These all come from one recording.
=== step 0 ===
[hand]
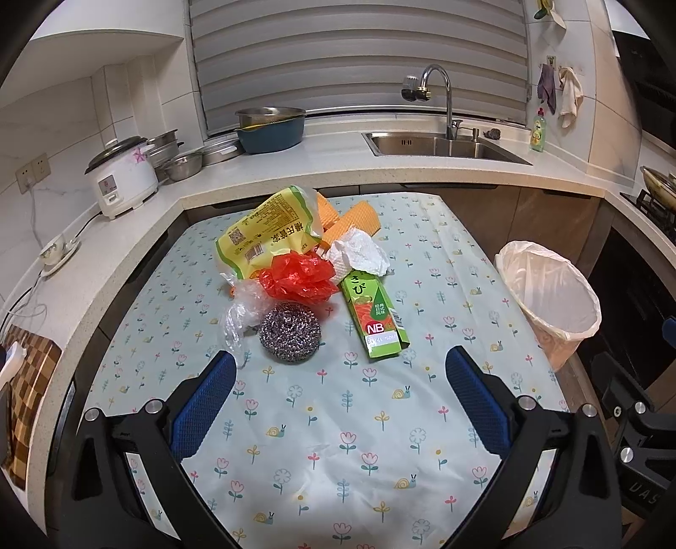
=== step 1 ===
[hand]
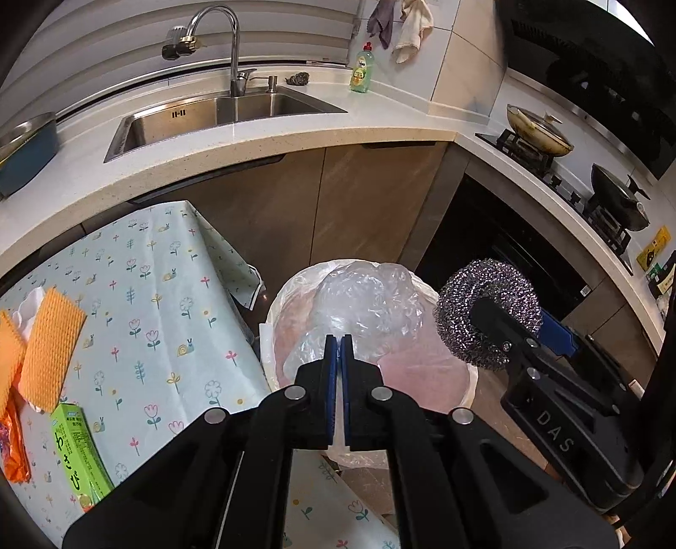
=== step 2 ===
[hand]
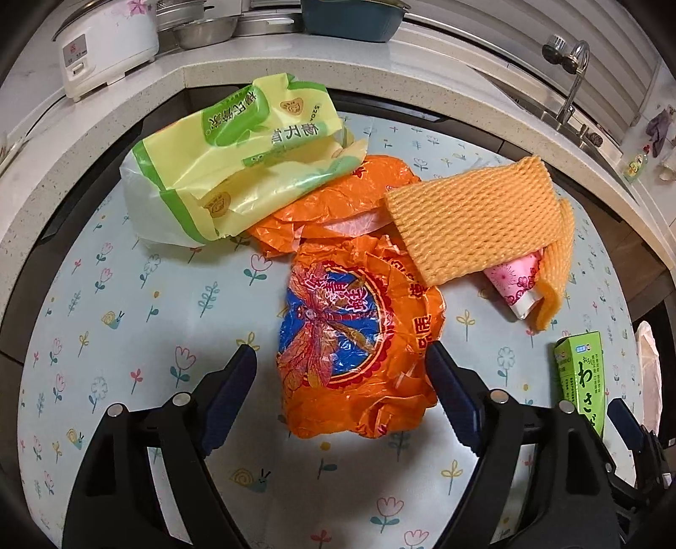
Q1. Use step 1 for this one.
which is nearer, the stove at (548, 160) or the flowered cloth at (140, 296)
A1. flowered cloth

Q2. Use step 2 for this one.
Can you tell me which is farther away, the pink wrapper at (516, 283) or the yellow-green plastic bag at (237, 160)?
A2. pink wrapper

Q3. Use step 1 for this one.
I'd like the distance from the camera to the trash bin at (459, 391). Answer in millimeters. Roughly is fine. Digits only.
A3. 267

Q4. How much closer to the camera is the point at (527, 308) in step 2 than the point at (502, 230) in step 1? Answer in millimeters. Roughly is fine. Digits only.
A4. 593

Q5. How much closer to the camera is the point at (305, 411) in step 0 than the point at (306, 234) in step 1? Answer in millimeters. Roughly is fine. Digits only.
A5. 444

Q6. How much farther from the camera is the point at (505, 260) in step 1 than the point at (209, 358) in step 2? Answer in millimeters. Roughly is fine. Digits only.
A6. 645

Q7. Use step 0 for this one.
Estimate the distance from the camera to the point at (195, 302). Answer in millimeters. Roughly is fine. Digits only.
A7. 392

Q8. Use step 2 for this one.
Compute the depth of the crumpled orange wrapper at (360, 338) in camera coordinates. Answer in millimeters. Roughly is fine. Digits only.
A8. 130

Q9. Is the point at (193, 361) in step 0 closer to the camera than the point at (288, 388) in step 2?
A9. no

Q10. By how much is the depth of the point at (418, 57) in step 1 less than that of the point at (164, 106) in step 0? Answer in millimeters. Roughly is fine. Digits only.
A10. 197

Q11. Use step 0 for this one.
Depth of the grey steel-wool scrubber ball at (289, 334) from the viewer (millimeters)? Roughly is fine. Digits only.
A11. 283

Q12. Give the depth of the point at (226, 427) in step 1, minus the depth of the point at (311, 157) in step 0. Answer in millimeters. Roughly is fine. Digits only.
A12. -668

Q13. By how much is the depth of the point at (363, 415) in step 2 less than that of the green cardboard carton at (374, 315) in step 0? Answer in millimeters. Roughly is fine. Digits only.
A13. 198

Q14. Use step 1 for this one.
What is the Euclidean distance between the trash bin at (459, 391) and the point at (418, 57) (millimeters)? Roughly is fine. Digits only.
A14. 1016

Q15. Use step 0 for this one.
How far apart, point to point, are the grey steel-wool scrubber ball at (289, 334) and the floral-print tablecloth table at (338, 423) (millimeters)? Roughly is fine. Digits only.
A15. 111

